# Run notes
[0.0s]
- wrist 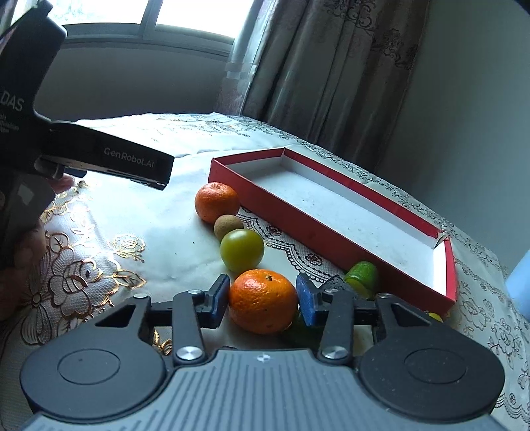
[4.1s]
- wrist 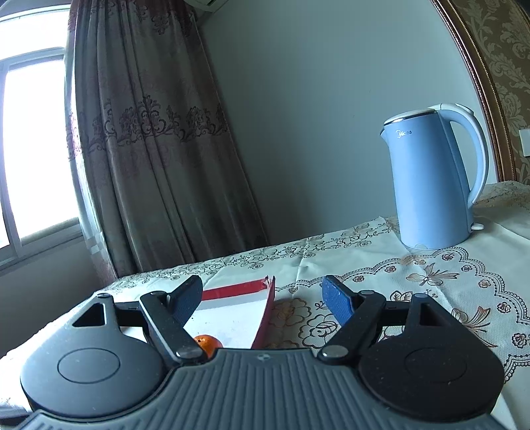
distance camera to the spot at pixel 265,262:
21.6 inches
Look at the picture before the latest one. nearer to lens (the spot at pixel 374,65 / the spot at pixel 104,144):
the spot at pixel 104,144
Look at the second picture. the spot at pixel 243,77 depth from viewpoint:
47.1 inches
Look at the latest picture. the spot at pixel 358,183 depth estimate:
39.9 inches
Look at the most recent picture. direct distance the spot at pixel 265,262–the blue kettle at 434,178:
15.1 inches
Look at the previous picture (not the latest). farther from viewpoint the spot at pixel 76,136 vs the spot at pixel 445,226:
the spot at pixel 445,226
